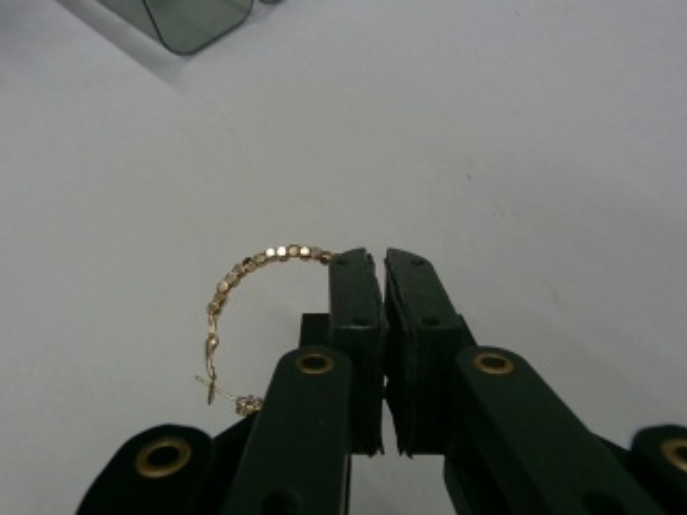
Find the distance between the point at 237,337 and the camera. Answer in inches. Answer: approx. 6.3 inches
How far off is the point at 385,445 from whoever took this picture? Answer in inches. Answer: approx. 5.3 inches
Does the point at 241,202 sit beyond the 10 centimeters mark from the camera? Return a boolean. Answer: true
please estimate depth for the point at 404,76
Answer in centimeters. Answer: approx. 22.6 centimeters
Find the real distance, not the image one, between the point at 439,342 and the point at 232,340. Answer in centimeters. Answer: approx. 10.1 centimeters
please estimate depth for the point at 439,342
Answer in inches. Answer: approx. 3.0 inches
